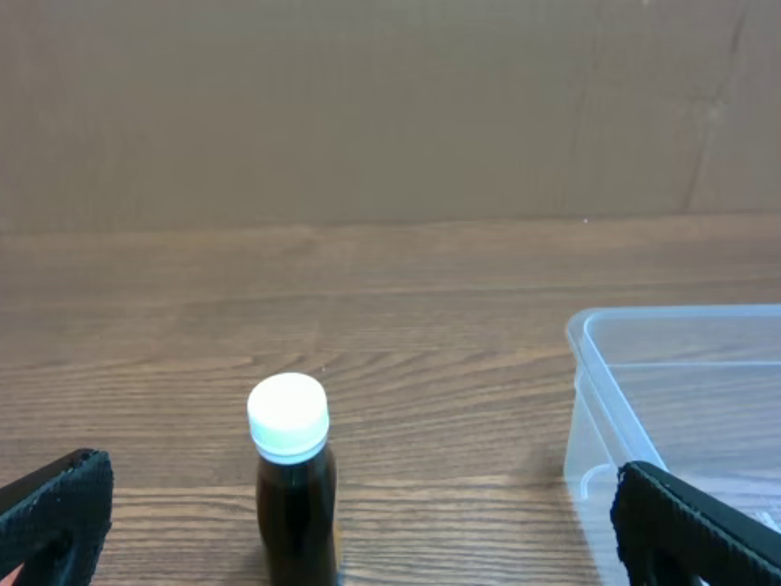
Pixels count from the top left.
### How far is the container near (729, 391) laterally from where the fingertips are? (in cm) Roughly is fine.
right by 19 centimetres

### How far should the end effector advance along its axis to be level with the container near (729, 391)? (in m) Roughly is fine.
0.16 metres

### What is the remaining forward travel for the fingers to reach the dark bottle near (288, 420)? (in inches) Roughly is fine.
3 inches

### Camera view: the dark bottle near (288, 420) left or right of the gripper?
left

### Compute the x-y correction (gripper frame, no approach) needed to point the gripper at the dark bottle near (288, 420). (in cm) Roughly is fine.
left by 3 centimetres, down by 5 centimetres

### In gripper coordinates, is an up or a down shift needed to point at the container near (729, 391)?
down

